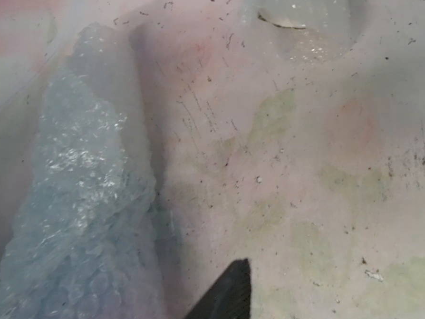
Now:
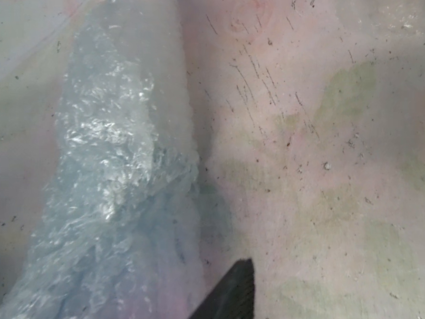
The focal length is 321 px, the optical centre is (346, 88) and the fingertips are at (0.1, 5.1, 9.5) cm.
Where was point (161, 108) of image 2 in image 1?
[126, 139]
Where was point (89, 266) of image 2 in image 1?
[65, 271]
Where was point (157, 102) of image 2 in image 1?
[125, 133]
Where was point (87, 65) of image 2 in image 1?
[67, 106]
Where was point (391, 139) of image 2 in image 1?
[310, 151]
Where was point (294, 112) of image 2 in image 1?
[231, 137]
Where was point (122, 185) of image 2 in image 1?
[94, 202]
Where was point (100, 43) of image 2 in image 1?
[77, 88]
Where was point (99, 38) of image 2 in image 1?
[75, 85]
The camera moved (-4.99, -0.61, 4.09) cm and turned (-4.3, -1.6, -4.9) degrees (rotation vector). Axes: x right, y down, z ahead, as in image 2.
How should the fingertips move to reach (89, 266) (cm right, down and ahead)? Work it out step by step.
In image 1: (65, 271)
Lens distortion: small
Corrected for the turn = (65, 271) rotated by (4.3, 1.6, 4.9) degrees = (77, 214)
Shift in y = 214 - 266 = -52 px
Pixels from centre = 214 - 88 = 126 px
Depth = (focal length * move down - pixels from centre * move ahead) / shift = (321 * (-0.61) - 126 * 4.09) / (-52) = (-195.81 - 515.34) / (-52) = -711.15 / (-52) = 13.7 cm
Right of the camera ≈ -11.1 cm
Down from the camera ≈ 7.1 cm
Offset = (right, down, depth) - fingertips = (-11.1, 7.1, 13.7) - (0.1, 5.1, 9.5) = (-11.2, 2.0, 4.2) cm
Between the fingers? no
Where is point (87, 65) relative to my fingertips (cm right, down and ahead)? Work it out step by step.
In image 1: (67, 106)
Lens distortion: small
Corrected for the turn = (67, 106) rotated by (4.3, 1.6, 4.9) degrees = (83, 59)
Shift in y = 59 - 65 = -6 px, too small to triangulate
Depth by eye ≈ 17.1 cm
Right of the camera ≈ -13.9 cm
Down from the camera ≈ -1.1 cm
Offset = (right, down, depth) - fingertips = (-13.9, -1.1, 17.1) - (0.1, 5.1, 9.5) = (-14.0, -6.2, 7.6) cm
Between the fingers? no
